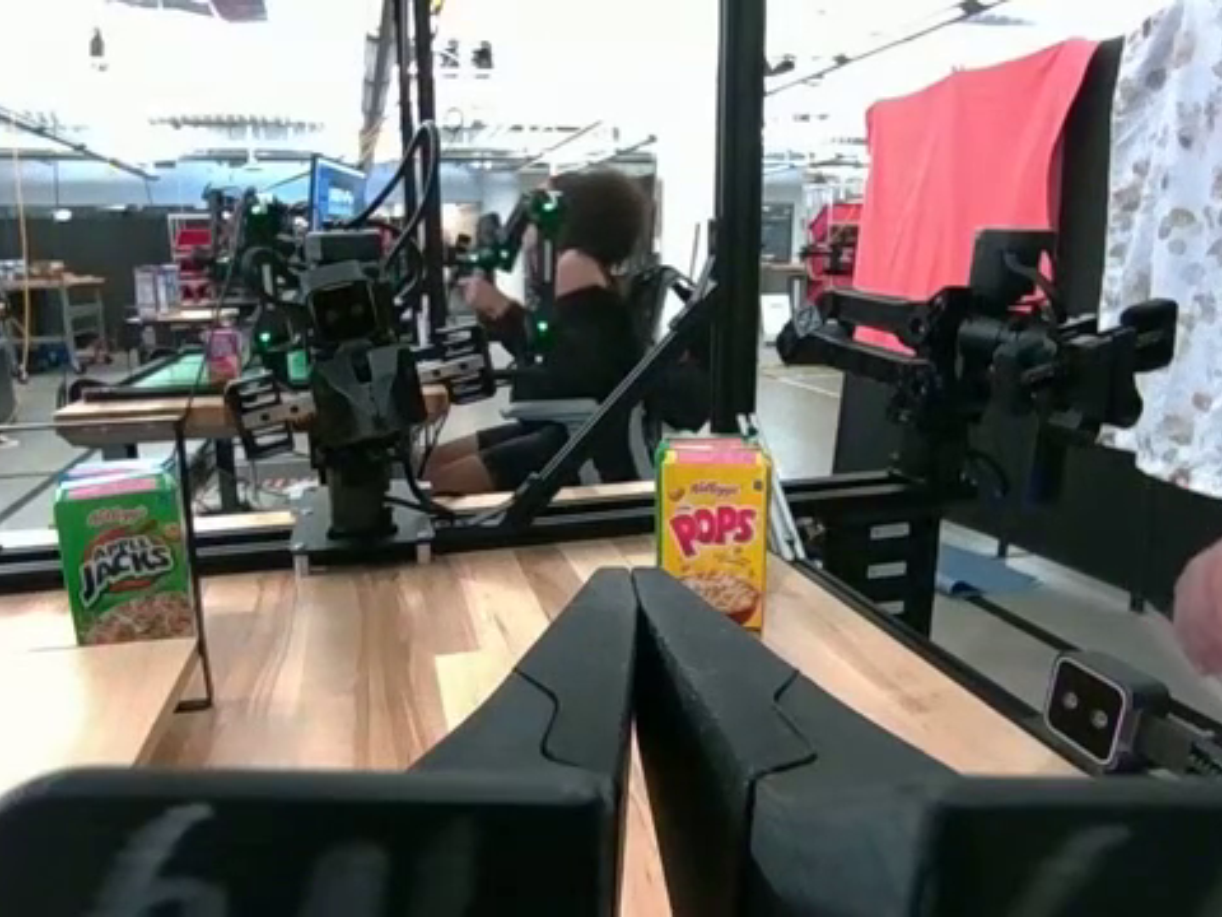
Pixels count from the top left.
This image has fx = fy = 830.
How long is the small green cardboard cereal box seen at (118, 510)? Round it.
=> 10 centimetres
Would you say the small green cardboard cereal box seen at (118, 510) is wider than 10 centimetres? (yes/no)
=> no
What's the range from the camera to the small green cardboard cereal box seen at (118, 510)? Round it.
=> 48 centimetres
